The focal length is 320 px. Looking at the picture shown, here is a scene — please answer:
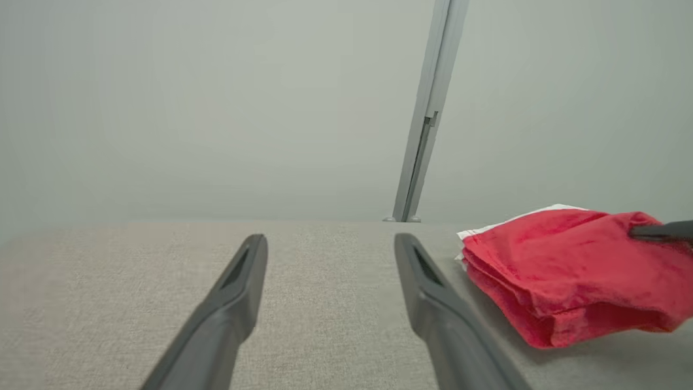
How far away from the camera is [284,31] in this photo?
603mm

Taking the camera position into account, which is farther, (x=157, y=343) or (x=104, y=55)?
(x=104, y=55)

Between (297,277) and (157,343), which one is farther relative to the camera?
(297,277)

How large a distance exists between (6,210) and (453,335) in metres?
0.93

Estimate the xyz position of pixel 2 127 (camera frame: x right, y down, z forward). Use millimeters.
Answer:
(-658, -129, 570)

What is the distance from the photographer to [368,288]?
320 mm

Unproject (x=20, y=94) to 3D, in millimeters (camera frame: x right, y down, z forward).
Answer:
(-601, -186, 553)

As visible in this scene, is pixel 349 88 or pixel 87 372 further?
pixel 349 88

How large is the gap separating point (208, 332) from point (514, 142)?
87.0cm

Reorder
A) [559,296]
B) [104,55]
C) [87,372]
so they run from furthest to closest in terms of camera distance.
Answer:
[104,55], [559,296], [87,372]

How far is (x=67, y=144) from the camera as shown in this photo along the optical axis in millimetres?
606

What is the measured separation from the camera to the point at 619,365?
263 millimetres

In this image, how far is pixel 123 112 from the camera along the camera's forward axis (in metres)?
0.60

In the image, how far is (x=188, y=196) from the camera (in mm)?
697

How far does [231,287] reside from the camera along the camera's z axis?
0.08 m

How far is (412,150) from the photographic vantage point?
2.501 ft

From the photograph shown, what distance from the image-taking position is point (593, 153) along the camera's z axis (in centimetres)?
84.8

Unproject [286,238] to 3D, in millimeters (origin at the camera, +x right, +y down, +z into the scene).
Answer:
(-76, 56, 406)

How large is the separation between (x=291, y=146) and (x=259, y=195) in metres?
0.14

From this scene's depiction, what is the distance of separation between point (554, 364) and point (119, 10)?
0.77 metres

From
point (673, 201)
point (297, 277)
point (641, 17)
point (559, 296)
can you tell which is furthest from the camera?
point (673, 201)

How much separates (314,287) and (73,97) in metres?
0.61

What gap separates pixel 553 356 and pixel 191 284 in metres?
0.33
